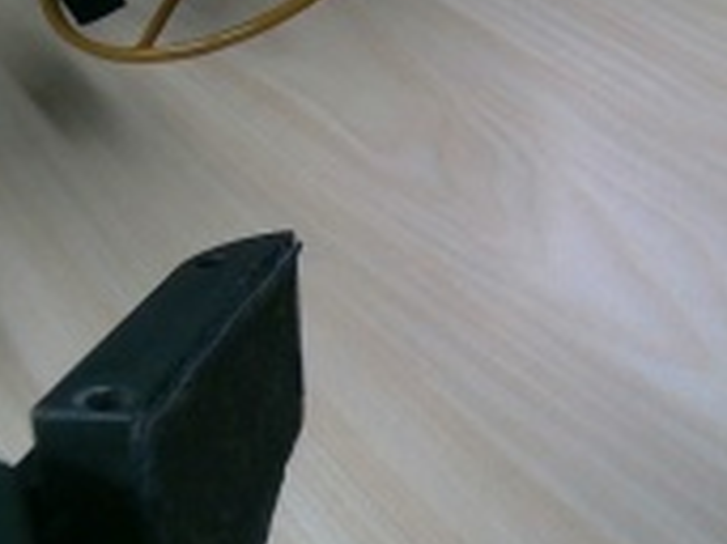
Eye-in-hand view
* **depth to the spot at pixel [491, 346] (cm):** 25
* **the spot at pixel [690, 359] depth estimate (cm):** 23
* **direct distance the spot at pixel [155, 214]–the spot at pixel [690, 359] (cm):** 18
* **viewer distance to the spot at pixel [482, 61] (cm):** 31
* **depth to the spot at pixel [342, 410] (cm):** 26
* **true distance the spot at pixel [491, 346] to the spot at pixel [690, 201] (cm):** 7
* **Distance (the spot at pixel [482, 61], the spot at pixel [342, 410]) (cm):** 13
